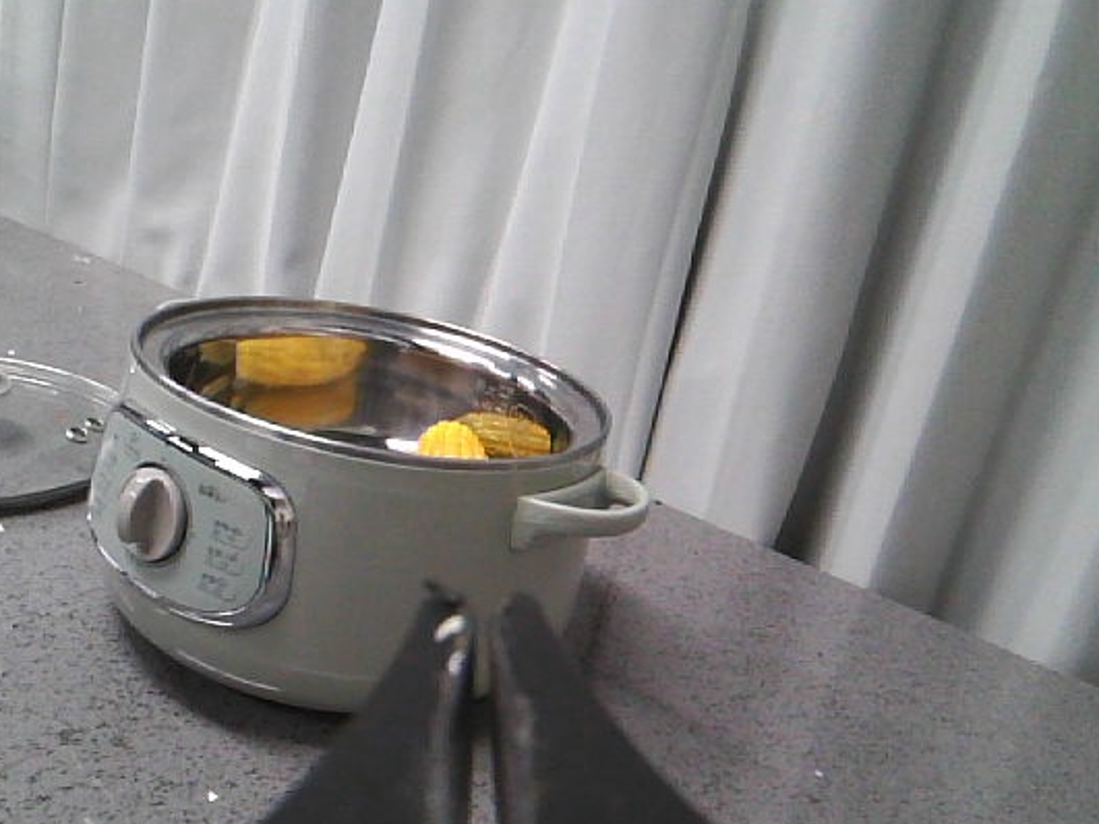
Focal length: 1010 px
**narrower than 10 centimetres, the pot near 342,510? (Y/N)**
N

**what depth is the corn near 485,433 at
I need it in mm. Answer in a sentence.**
The camera is separated from the corn near 485,433 by 581 millimetres.

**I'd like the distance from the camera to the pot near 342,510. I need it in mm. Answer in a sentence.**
Relative to the camera, the pot near 342,510 sits at a depth of 406 millimetres.

